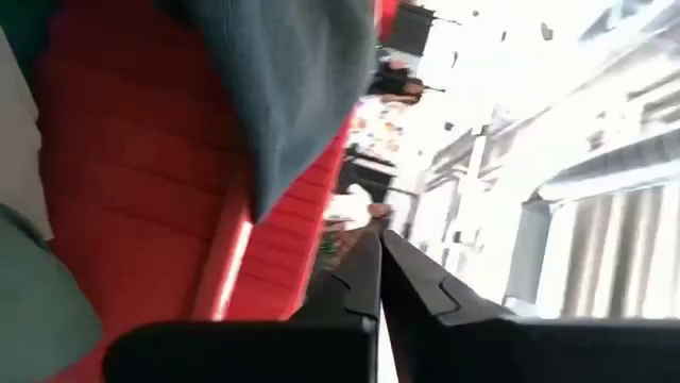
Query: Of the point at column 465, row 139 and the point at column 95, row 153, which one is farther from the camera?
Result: the point at column 465, row 139
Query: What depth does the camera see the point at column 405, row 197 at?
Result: 4.13 m
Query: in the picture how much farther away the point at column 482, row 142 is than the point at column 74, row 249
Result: 3.87 m
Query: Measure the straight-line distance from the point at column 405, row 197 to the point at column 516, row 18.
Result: 2.49 m
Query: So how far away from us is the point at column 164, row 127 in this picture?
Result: 0.22 m
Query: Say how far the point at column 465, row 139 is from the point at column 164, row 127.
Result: 4.24 m
